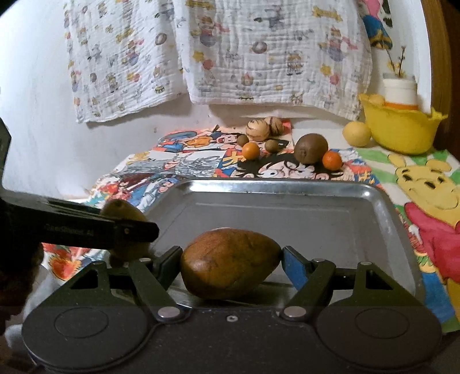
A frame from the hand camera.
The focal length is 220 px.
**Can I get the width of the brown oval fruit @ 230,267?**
Probably around 61 millimeters.

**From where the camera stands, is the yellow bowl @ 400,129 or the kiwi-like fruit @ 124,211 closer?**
It looks like the kiwi-like fruit is nearer.

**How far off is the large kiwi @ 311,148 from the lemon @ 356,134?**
Estimated: 149 millimeters.

